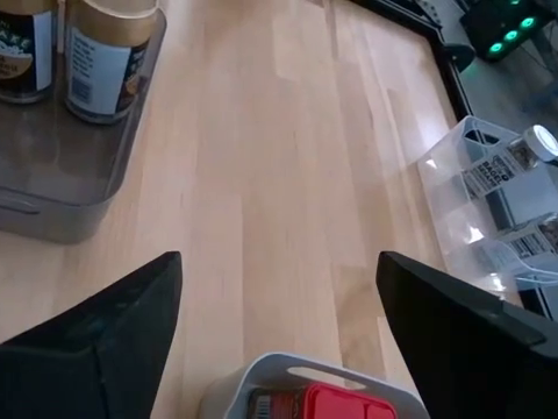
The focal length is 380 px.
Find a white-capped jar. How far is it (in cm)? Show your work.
Position in the image: (515, 157)
Edges: (501, 145), (517, 175)
Apparent span = √((517 − 501)² + (175 − 145)²) = 34 px
True span ≈ 4.2 cm
Distance from the camera = focal length × true span ÷ apparent span = 380 × 4.2 ÷ 34 = 46.9 cm
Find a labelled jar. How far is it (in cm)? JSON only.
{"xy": [8, 25], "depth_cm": 23.8}
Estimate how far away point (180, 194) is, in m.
0.336
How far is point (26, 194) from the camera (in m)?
0.203
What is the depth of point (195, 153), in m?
0.365
